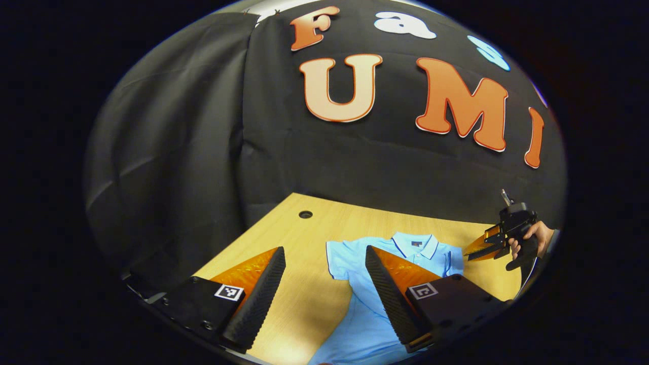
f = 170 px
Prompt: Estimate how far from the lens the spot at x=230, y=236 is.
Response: It's about 710 mm away.

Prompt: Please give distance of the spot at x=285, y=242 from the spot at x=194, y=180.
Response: Looks like 502 mm.

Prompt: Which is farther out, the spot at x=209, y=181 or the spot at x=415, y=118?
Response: It's the spot at x=209, y=181.

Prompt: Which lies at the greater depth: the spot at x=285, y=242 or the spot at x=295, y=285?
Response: The spot at x=285, y=242, I'd say.

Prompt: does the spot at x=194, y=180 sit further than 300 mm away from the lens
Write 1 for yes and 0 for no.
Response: 1

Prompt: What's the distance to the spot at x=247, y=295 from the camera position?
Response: I'd say 68 mm.

